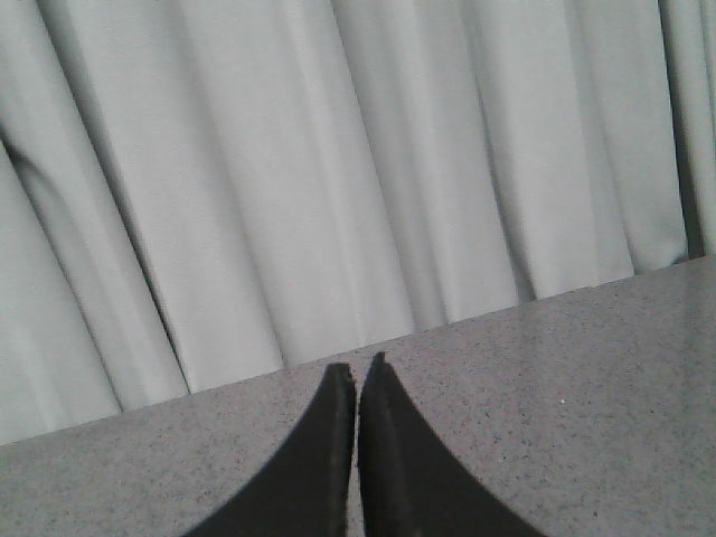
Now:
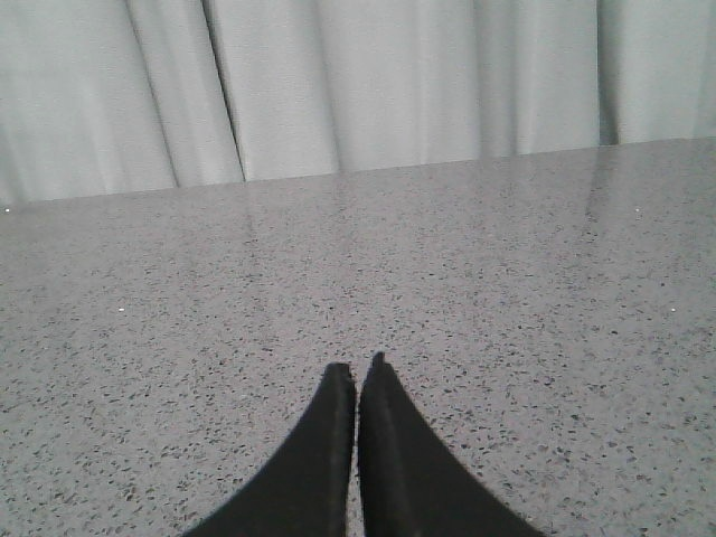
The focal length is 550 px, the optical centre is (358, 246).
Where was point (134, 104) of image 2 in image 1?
[70, 341]
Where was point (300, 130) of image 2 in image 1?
[239, 334]
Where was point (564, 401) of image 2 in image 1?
out of view
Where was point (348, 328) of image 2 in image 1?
out of view
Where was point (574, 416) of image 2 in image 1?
out of view
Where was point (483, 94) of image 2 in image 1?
[407, 273]
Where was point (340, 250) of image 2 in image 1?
hidden
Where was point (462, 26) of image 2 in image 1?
[378, 223]
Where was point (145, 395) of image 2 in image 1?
out of view
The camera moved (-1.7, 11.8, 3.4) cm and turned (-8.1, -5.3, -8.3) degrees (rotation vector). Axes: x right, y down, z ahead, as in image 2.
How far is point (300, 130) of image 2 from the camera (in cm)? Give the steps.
Match in image 1: (239, 334)
Lens distortion: small
Without the rotation = (239, 334) rotated by (8.1, 5.3, 8.3) degrees = (287, 241)
Parallax in y = 241 - 130 = 111 px
Pixels from centre = 241 - 246 = -5 px
Depth = (focal length * move down - pixels from centre * move ahead) / parallax = (550 * 11.8 - (-5) * 3.4) / 111 = (6490 - (-17)) / 111 = 6507 / 111 = 58.6 cm
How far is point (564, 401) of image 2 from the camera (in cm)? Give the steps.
Match in image 1: out of view, so can't triangulate
Depth ~ 24.2 cm
